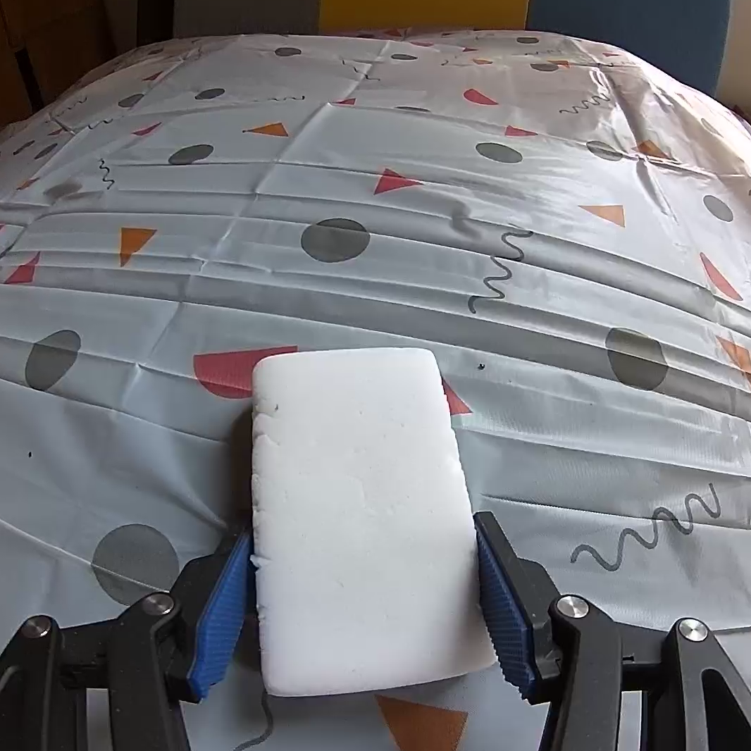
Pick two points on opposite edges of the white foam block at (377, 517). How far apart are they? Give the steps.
Real size ≈ 5.5 cm
Edge pixels: (254, 528), (471, 510)
Apparent size = √((471 − 254)² + (528 − 510)²) = 218 px
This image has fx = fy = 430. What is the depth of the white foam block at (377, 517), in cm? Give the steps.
Distance from the camera = focal length × real size ÷ apparent size = 430 × 5.5 ÷ 218 = 10.8 cm
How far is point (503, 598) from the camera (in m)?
0.083
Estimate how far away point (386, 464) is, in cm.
11.3
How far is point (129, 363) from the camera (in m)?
0.148
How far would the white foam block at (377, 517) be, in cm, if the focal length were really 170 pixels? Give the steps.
Distance from the camera = focal length × real size ÷ apparent size = 170 × 5.5 ÷ 218 = 4.3 cm
